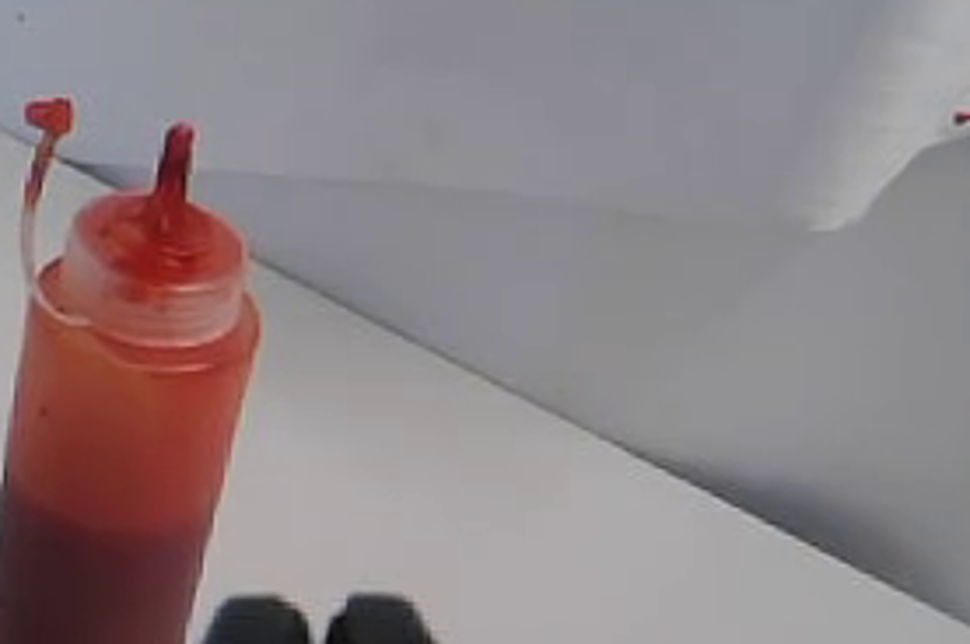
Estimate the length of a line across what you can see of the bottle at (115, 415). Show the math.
Actual size ≈ 6.7 cm
Endpoints: (13, 406), (236, 427)
Apparent size = √((236 − 13)² + (427 − 406)²) = 224 px
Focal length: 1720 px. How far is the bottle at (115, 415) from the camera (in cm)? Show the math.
Depth = focal length × actual size ÷ apparent size = 1720 × 6.7 ÷ 224 = 51.4 cm
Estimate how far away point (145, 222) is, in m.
0.49
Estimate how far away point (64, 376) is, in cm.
49.3
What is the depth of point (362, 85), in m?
0.75
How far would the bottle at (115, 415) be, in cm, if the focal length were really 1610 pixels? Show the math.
Depth = focal length × actual size ÷ apparent size = 1610 × 6.7 ÷ 224 = 48.2 cm
